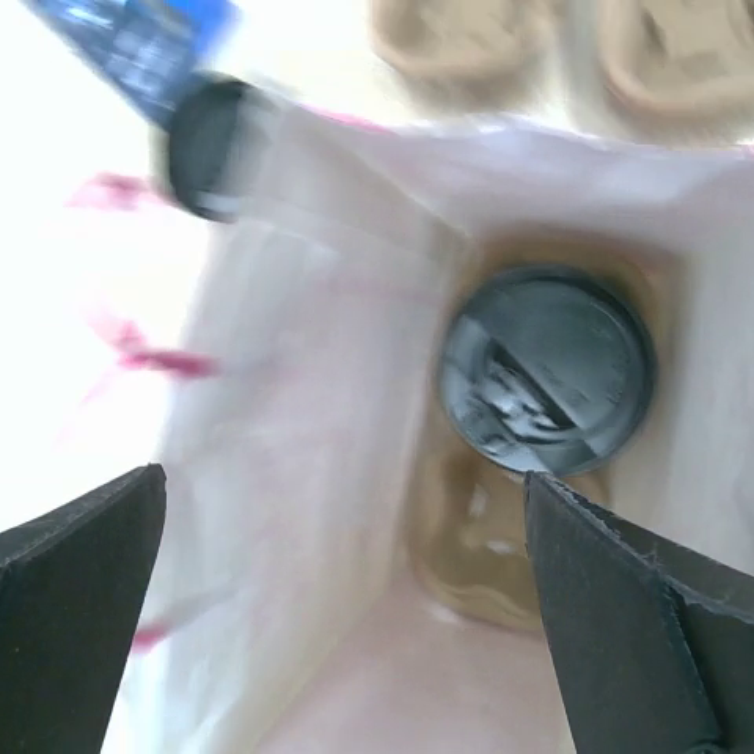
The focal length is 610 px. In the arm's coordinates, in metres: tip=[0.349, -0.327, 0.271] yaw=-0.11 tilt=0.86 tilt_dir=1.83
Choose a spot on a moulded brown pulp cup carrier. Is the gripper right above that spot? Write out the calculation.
Moulded brown pulp cup carrier: pixel (676, 58)
Spot straight below the gripper: (514, 398)
Gap right in the picture ~ 0.087 m
Gap up in the picture ~ 0.193 m
Picture right, in the arm's axes = (cos(yaw), sin(yaw)) = (cos(-0.11), sin(-0.11)) = (0.994, -0.110)
Picture up, in the arm's axes = (-sin(yaw), cos(yaw)) = (0.110, 0.994)
Move = gap right * picture right + gap up * picture up = 0.087 * (0.994, -0.110) + 0.193 * (0.110, 0.994) = (0.108, 0.182) m
Target = tip + move = (0.349, -0.327) + (0.108, 0.182) = (0.457, -0.145) m
Distance to move = sqrt(0.108**2 + 0.182**2) = 0.212 m
Lined up (within 0.02 m)? 0.212 >= 0.02, so no
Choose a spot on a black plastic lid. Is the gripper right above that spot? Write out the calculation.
Black plastic lid: pixel (209, 126)
Spot straight below the gripper: (514, 398)
Gap right in the picture ~ -0.209 m
Gap up in the picture ~ 0.186 m
Picture right, in the arm's axes = (cos(yaw), sin(yaw)) = (cos(-0.11), sin(-0.11)) = (0.994, -0.110)
Picture up, in the arm's axes = (-sin(yaw), cos(yaw)) = (0.110, 0.994)
Move = gap right * picture right + gap up * picture up = -0.209 * (0.994, -0.110) + 0.186 * (0.110, 0.994) = (-0.187, 0.208) m
Target = tip + move = (0.349, -0.327) + (-0.187, 0.208) = (0.162, -0.119) m
Distance to move = sqrt((-0.187)**2 + 0.208**2) = 0.280 m
Lined up (within 0.02 m)? 0.280 >= 0.02, so no
